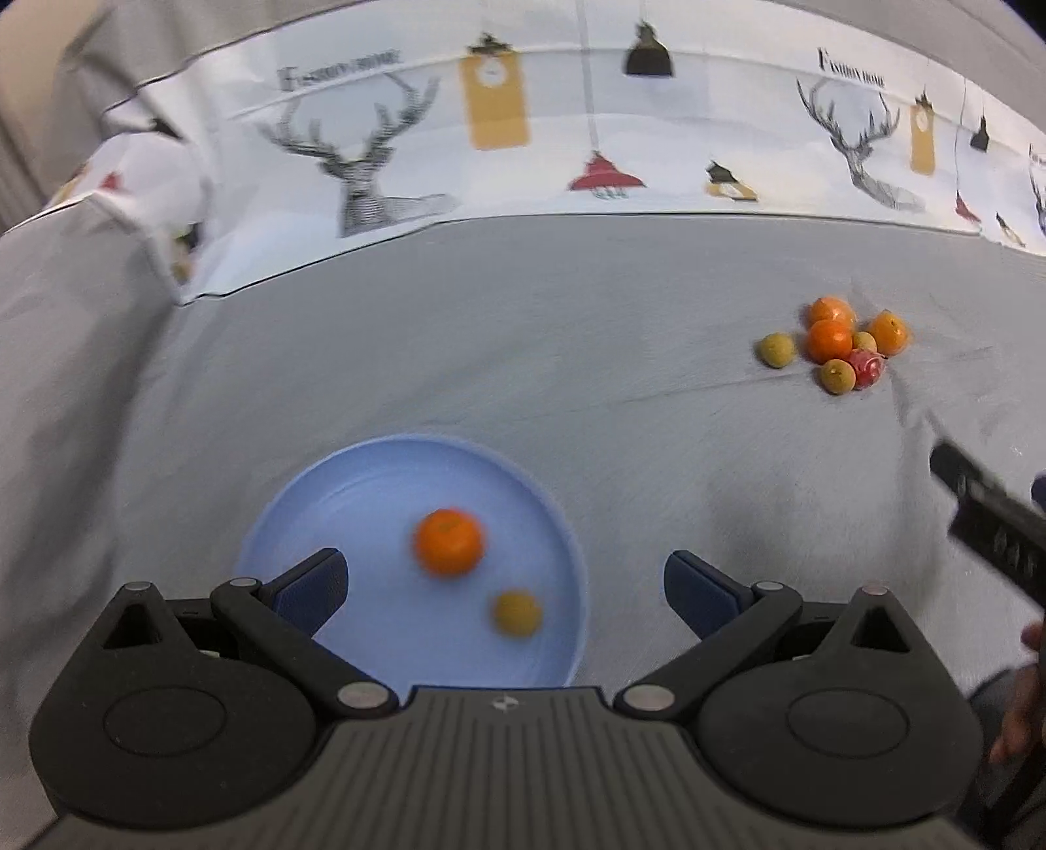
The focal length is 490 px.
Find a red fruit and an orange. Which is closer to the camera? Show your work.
Red fruit: pixel (869, 364), depth ≈ 30.1 cm
Orange: pixel (448, 538), depth ≈ 25.2 cm
Depths: 25.2 < 30.1
Answer: orange
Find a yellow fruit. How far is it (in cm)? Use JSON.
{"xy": [778, 346], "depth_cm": 32.2}
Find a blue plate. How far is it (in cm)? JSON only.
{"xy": [408, 627], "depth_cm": 25.3}
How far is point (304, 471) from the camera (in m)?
0.281
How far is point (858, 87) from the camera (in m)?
0.383
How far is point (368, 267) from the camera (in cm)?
41.0
